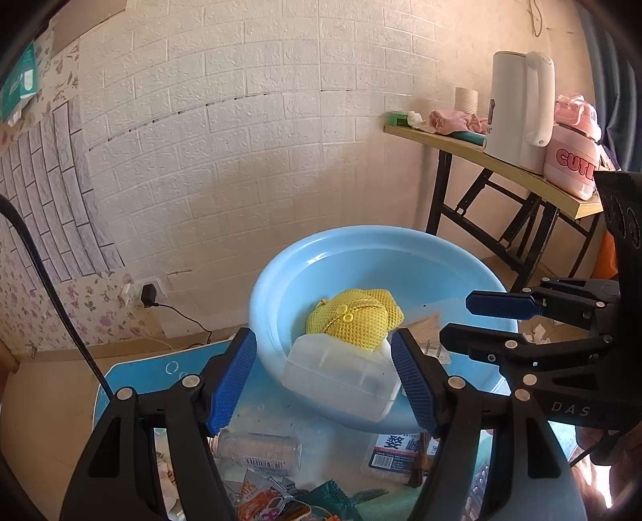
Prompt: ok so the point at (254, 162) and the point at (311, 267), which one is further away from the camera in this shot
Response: the point at (254, 162)

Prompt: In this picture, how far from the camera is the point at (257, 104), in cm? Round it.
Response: 51 centimeters

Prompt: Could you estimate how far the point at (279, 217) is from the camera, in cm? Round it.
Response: 72 centimeters

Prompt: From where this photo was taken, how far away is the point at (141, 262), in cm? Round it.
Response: 64 centimeters

